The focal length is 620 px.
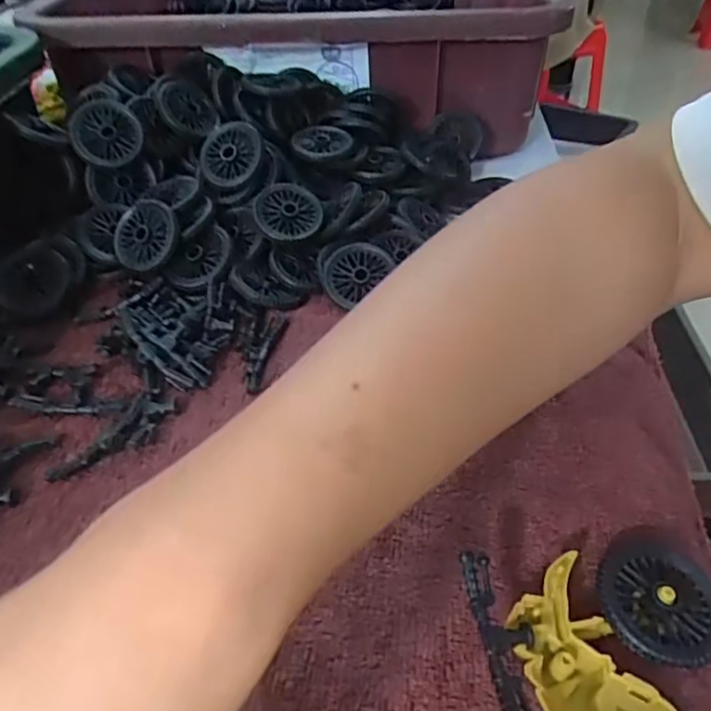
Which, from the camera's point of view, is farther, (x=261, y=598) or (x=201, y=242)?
(x=201, y=242)

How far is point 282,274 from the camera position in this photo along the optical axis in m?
0.322

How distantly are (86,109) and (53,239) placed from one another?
0.076 m

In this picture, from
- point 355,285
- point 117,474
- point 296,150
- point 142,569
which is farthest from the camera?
point 296,150

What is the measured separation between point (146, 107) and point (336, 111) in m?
0.115

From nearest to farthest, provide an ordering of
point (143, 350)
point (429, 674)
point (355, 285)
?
point (429, 674), point (143, 350), point (355, 285)

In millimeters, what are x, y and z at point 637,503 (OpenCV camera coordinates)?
(104, 55, 230)

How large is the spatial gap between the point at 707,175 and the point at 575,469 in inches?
4.51

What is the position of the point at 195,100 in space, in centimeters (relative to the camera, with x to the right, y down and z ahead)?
(-9.5, -15.2, 37.0)

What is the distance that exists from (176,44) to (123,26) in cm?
3.2

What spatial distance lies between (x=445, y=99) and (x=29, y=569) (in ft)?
1.290

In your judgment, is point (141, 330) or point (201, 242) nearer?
point (141, 330)

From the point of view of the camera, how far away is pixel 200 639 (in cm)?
9.9

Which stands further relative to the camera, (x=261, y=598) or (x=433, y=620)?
(x=433, y=620)

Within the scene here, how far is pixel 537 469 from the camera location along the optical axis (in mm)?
244

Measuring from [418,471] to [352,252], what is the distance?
0.609 feet

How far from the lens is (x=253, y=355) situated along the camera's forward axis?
29.0 cm

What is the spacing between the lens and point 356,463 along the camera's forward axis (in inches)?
4.95

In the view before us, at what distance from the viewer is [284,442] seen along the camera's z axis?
0.413 feet

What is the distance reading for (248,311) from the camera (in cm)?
30.3

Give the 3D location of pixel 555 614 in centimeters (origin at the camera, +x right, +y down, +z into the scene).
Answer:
(6.1, 7.9, 18.9)

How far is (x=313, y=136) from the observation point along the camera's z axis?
0.378m

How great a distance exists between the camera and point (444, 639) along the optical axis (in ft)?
0.634
